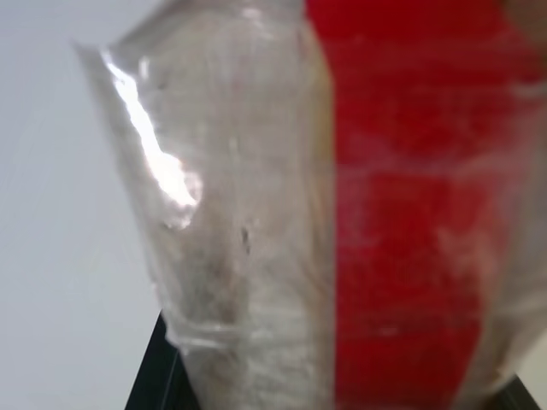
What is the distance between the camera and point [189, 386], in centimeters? about 6.6 centimeters
